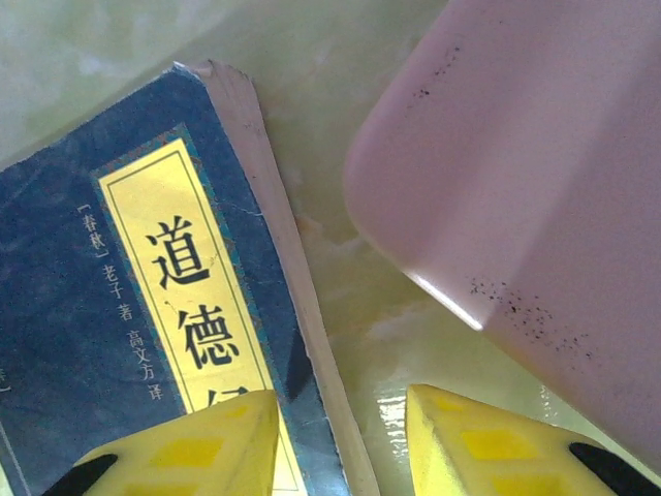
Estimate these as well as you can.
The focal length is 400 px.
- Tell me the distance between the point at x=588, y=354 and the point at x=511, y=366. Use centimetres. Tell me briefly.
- The real-world distance between the point at x=588, y=354 and the point at x=511, y=366 is approximately 3.6 cm.
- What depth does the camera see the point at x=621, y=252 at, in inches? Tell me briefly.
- The camera sees the point at x=621, y=252 at a depth of 2.4 in.
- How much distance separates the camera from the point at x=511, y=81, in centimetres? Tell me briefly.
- Relative to the camera, the point at x=511, y=81 sits at a depth of 6.2 cm.
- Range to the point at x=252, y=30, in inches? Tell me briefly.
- From the lens, the point at x=252, y=30 is about 3.9 in away.
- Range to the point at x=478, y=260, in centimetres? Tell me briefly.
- Looking through the camera, the point at x=478, y=260 is about 6.6 cm away.
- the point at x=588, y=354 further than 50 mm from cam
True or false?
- true
